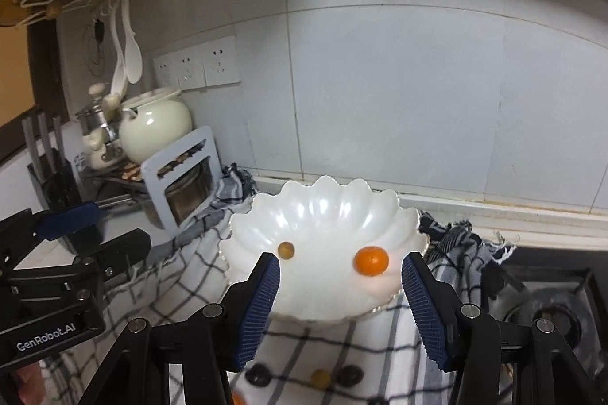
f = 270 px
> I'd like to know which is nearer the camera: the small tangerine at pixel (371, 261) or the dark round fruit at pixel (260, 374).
The dark round fruit
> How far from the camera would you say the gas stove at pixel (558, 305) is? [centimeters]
23.3 centimeters
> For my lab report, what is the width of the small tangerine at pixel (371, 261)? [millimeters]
49 millimeters
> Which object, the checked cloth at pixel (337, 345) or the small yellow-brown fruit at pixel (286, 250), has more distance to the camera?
The small yellow-brown fruit
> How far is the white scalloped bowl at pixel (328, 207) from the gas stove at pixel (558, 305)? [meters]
0.393 meters
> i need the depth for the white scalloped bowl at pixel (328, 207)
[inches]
18.6 inches
